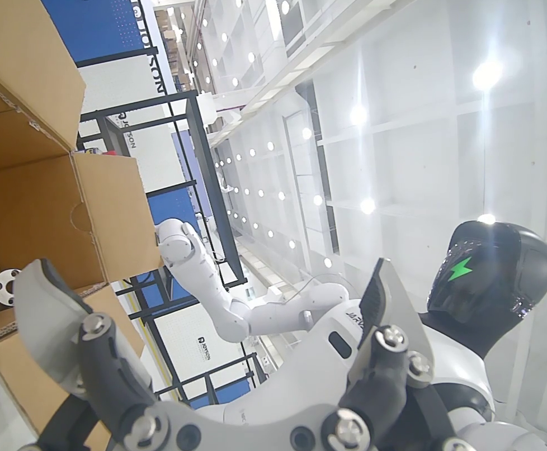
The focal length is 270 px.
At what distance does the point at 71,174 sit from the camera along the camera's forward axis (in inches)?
16.21

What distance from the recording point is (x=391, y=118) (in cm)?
374.3

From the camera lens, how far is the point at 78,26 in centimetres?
235.4

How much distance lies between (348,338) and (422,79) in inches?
144.73

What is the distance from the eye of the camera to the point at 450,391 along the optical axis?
378 millimetres

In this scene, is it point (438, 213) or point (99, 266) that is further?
point (438, 213)

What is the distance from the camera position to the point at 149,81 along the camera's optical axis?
8.596ft

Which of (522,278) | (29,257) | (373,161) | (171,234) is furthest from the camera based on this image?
(373,161)

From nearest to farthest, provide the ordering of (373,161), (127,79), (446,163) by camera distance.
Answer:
(127,79) < (446,163) < (373,161)

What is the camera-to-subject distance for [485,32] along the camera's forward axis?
8.444 feet

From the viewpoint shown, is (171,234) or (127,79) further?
(127,79)

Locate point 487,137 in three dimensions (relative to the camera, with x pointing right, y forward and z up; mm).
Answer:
(2099, 2799, 867)

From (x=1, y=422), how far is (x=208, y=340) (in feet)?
11.205

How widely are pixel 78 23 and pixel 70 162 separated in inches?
119.27

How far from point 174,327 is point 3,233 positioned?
10.682ft

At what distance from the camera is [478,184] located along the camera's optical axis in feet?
9.794

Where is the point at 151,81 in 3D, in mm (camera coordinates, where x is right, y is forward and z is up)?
(-1205, 2628, 1427)

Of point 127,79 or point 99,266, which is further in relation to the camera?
point 127,79

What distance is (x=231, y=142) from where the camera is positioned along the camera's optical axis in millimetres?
7532

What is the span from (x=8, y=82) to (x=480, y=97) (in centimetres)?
357.2

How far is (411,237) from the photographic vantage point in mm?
3880

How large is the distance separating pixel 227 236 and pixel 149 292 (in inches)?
24.23

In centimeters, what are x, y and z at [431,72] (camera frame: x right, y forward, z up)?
(172.4, 313.7, 166.5)
